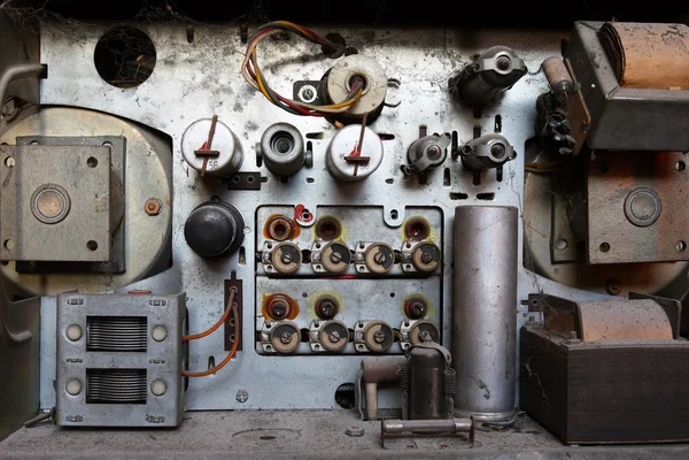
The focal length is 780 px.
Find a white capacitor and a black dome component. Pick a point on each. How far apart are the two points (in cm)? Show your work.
White capacitor: at (217, 144), depth: about 41.9 cm
Black dome component: at (214, 229), depth: about 41.7 cm
Offset in the image plane: about 4.6 cm
Depth offset = 41.9 - 41.7 = 0.2 cm
Total distance = sqrt(offset in the image plane^2 + depth offset^2) = sqrt(4.6^2 + 0.2^2) = 4.6 cm
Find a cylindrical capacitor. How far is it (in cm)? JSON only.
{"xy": [485, 312], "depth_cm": 42.2}
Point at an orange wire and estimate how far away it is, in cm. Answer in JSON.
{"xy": [229, 354], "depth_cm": 44.0}
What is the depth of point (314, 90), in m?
0.455
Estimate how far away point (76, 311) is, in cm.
41.0
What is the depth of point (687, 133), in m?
0.414
